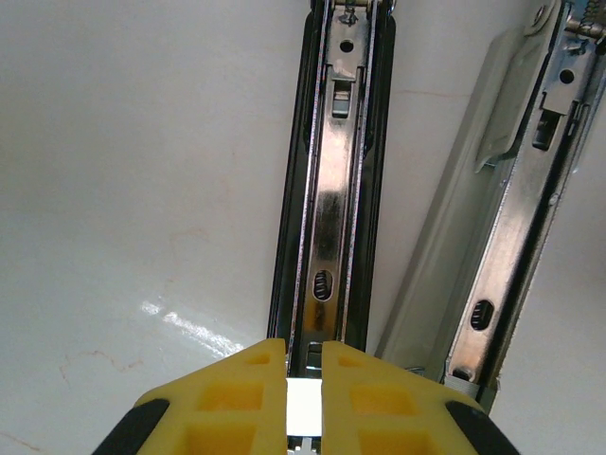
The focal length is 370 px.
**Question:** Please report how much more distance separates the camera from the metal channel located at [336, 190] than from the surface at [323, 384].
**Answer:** around 0.040 m

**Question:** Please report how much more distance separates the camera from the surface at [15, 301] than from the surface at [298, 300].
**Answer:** around 0.041 m

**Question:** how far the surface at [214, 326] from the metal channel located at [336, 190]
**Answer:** around 0.074 m

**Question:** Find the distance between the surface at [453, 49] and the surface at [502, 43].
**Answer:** around 0.015 m

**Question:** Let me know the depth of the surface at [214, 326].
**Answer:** around 0.144 m

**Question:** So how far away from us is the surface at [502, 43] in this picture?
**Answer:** around 0.124 m

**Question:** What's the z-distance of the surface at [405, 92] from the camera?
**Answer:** around 0.133 m

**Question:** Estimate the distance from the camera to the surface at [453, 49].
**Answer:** around 0.131 m

